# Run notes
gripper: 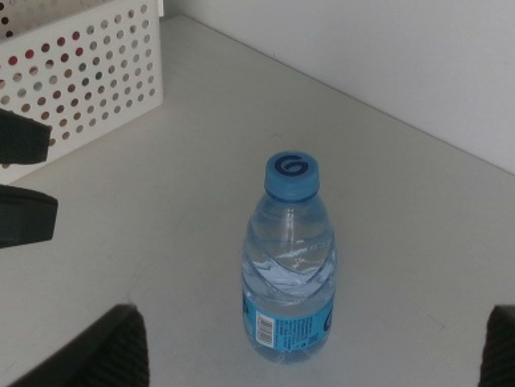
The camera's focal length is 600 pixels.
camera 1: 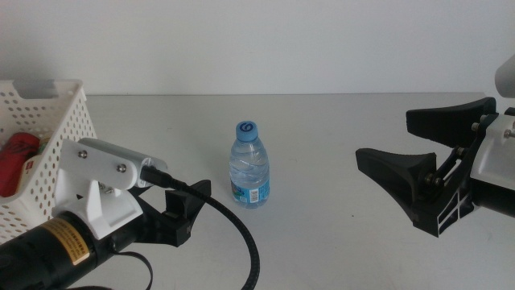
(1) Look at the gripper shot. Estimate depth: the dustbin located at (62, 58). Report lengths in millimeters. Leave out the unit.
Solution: 553
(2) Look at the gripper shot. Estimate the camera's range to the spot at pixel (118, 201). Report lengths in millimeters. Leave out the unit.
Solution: 595
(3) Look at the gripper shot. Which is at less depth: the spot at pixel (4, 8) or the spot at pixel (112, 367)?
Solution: spot at pixel (112, 367)
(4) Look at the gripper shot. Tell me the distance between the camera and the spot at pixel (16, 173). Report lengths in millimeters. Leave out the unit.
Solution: 597
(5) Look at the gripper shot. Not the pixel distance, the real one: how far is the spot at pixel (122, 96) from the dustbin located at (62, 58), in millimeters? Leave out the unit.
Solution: 95
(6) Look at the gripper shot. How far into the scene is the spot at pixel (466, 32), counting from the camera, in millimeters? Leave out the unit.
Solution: 562
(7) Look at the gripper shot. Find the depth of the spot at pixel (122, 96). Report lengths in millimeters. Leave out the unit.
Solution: 639
